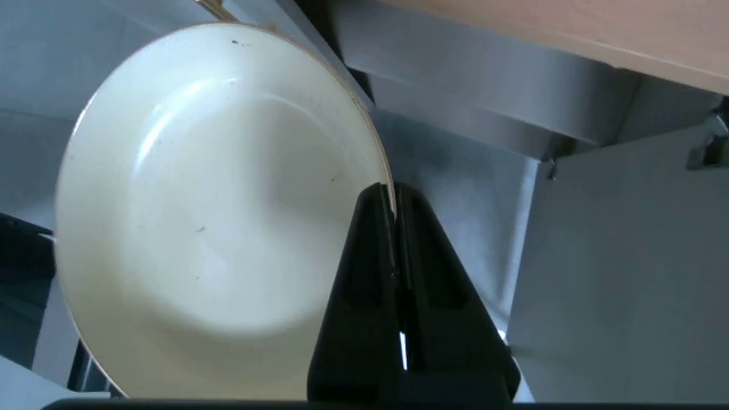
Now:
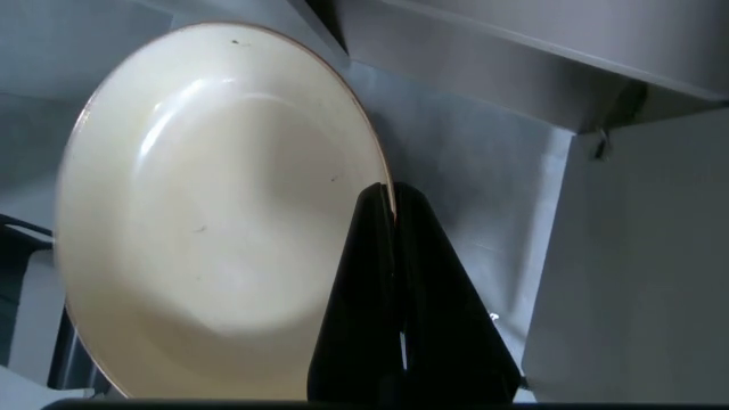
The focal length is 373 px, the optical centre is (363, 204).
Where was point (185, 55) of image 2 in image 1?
moved
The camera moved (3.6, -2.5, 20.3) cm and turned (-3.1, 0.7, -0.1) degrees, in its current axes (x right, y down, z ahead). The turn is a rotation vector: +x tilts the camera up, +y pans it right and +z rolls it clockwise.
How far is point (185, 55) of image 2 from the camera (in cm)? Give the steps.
In image 1: it moved, so can't triangulate
Estimated depth ≈ 14.7 cm
